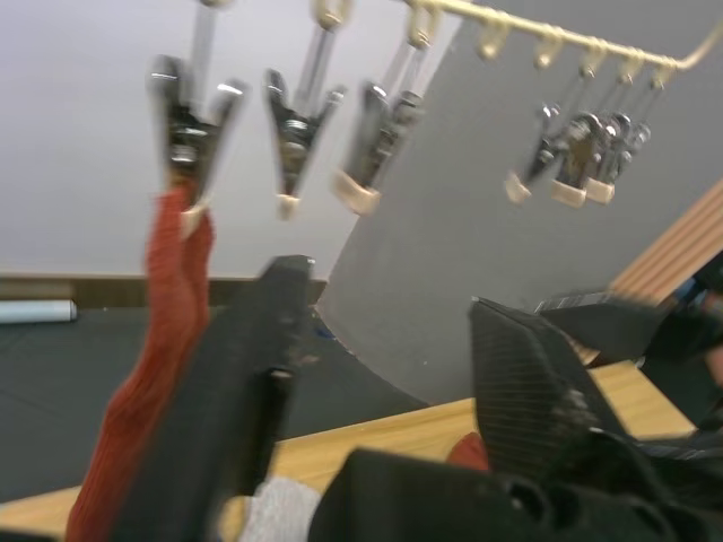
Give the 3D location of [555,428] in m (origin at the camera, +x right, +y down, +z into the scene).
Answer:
(0.028, 0.023, 0.064)

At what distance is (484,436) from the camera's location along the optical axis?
8.1cm

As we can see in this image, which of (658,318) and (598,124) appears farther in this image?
(598,124)

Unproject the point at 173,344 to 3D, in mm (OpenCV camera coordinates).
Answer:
(-39, 16, 92)

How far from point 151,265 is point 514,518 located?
0.262ft

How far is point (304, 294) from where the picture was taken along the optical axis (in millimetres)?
87

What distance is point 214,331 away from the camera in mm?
71

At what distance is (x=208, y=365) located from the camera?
0.211 feet

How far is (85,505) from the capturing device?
8.7 cm

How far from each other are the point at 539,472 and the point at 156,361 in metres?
0.075

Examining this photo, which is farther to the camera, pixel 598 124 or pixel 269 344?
pixel 598 124

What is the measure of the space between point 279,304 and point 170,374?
31mm

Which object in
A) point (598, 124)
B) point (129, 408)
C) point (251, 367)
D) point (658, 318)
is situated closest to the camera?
point (251, 367)

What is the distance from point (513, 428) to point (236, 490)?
0.044m

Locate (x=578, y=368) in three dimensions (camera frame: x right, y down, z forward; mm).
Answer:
(37, 17, 74)

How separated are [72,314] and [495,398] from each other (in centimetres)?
111.0

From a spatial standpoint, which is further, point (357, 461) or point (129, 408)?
point (129, 408)

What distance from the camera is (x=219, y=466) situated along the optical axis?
55mm

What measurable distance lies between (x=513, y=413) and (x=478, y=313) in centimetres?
2.7

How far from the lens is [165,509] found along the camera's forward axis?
49 millimetres

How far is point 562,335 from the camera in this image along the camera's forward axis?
84 millimetres

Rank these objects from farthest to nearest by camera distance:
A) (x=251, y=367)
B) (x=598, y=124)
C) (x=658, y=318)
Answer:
1. (x=598, y=124)
2. (x=658, y=318)
3. (x=251, y=367)

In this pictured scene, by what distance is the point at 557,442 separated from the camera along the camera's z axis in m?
0.063
